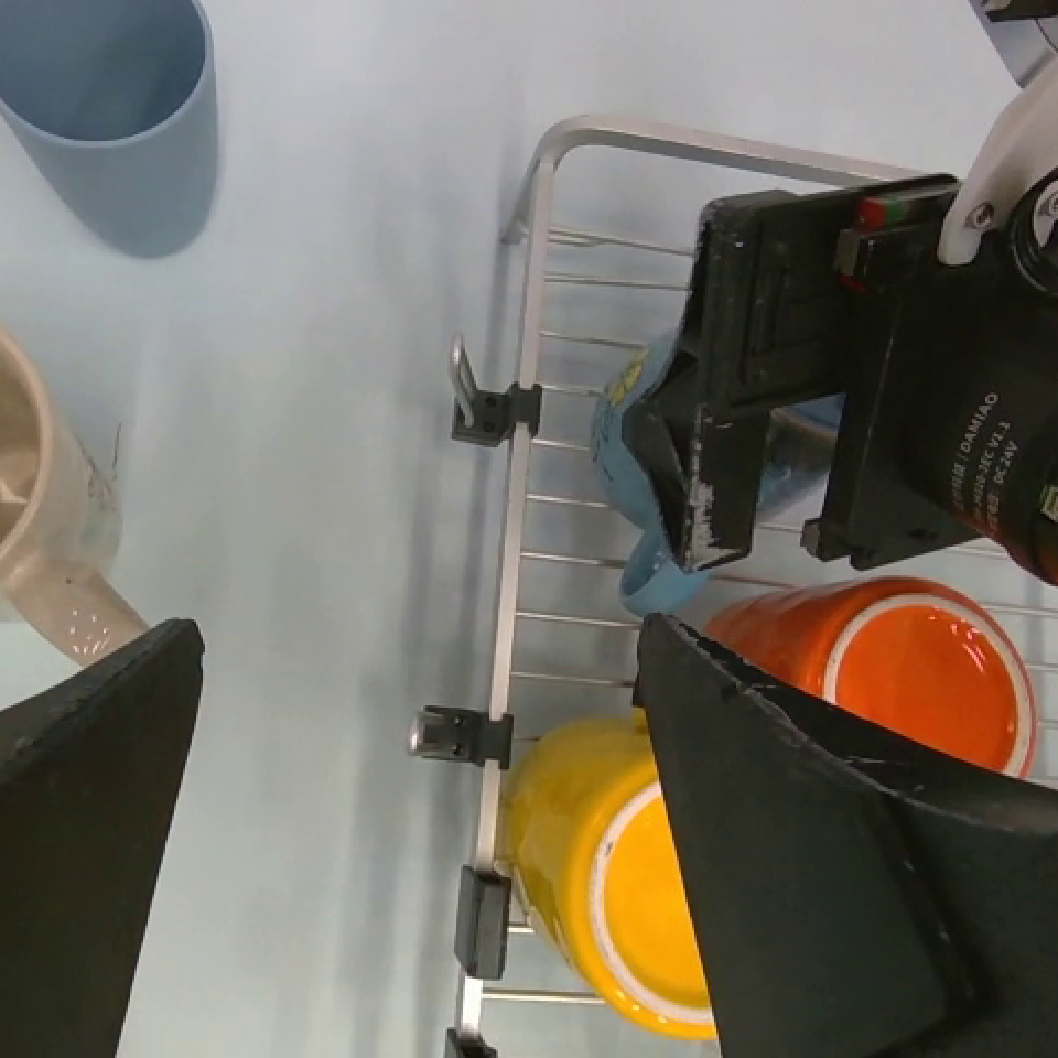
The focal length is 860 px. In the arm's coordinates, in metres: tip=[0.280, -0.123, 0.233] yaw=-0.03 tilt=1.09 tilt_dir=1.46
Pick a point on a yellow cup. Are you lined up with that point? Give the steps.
Yellow cup: pixel (585, 838)
Where the gripper would land if it went straight down: (351, 680)
Offset right in the image ≈ 0.061 m
Offset up in the image ≈ -0.049 m
Image right, in the arm's axes = (cos(yaw), sin(yaw)) = (cos(-0.03), sin(-0.03)) = (1.000, -0.030)
Image up, in the arm's axes = (-sin(yaw), cos(yaw)) = (0.030, 1.000)
Move = offset right × image right + offset up × image up = 0.061 × (1.000, -0.030) + (-0.049) × (0.030, 1.000) = (0.060, -0.051) m
Goal = tip + move = (0.280, -0.123) + (0.060, -0.051) = (0.340, -0.174) m
Distance to move = √(0.060² + (-0.051)²) = 0.079 m
Lined up (within 0.02 m)? 0.079 ≥ 0.02, so no
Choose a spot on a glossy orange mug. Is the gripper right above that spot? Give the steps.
Glossy orange mug: pixel (902, 651)
Where the gripper would land if it went straight down: (351, 680)
Offset right in the image ≈ 0.166 m
Offset up in the image ≈ 0.004 m
Image right, in the arm's axes = (cos(yaw), sin(yaw)) = (cos(-0.03), sin(-0.03)) = (1.000, -0.030)
Image up, in the arm's axes = (-sin(yaw), cos(yaw)) = (0.030, 1.000)
Move = offset right × image right + offset up × image up = 0.166 × (1.000, -0.030) + 0.004 × (0.030, 1.000) = (0.166, -0.001) m
Goal = tip + move = (0.280, -0.123) + (0.166, -0.001) = (0.446, -0.124) m
Distance to move = √(0.166² + (-0.001)²) = 0.166 m
Lined up (within 0.02 m)? 0.166 ≥ 0.02, so no
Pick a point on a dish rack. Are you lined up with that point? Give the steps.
Dish rack: pixel (600, 287)
Where the gripper would land if it went straight down: (351, 680)
Offset right in the image ≈ 0.118 m
Offset up in the image ≈ 0.185 m
Image right, in the arm's axes = (cos(yaw), sin(yaw)) = (cos(-0.03), sin(-0.03)) = (1.000, -0.030)
Image up, in the arm's axes = (-sin(yaw), cos(yaw)) = (0.030, 1.000)
Move = offset right × image right + offset up × image up = 0.118 × (1.000, -0.030) + 0.185 × (0.030, 1.000) = (0.124, 0.181) m
Goal = tip + move = (0.280, -0.123) + (0.124, 0.181) = (0.404, 0.058) m
Distance to move = √(0.124² + 0.181²) = 0.219 m
Lined up (within 0.02 m)? 0.219 ≥ 0.02, so no
